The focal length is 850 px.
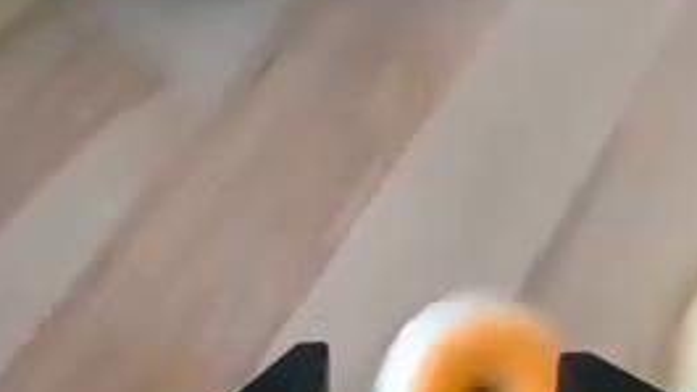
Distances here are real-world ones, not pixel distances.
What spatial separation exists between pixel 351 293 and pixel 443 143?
44 mm

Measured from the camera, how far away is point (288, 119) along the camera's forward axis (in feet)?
0.657

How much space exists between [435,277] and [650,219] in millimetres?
63

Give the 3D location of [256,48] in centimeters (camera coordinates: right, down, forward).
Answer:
(-2.1, -3.4, 20.1)

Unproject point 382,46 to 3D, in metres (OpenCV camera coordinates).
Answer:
(0.008, -0.036, 0.209)

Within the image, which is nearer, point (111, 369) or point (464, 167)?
point (111, 369)

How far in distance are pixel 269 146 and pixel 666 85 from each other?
4.32 inches

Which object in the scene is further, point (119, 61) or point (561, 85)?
point (561, 85)

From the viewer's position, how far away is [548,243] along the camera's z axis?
213 millimetres

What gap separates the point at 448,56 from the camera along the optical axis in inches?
8.38

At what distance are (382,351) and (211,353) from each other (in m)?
0.040

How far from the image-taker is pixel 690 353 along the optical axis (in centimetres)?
20.1

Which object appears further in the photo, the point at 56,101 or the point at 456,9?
the point at 456,9

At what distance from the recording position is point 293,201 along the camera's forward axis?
198 millimetres

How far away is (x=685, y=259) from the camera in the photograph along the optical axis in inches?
8.77

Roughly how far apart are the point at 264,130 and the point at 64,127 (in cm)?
4.4

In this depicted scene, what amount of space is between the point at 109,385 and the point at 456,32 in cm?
11.7

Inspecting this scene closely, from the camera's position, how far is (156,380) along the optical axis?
185 mm

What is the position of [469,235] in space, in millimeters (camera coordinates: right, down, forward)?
(30, 10, 208)

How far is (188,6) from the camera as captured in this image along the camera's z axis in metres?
0.198

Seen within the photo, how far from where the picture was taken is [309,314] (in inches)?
7.69
